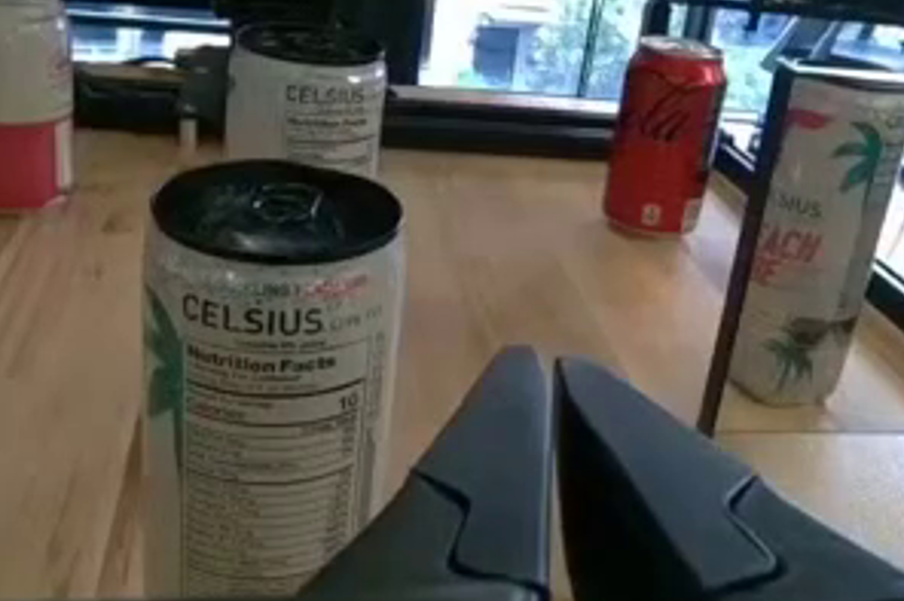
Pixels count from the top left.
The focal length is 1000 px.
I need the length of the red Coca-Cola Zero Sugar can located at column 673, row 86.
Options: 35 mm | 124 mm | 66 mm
124 mm

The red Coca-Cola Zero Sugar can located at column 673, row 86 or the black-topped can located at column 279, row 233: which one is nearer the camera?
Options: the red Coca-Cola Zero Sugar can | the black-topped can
the black-topped can

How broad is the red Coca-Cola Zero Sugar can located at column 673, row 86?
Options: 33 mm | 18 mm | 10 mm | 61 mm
61 mm

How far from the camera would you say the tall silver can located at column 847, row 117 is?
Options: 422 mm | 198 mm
422 mm

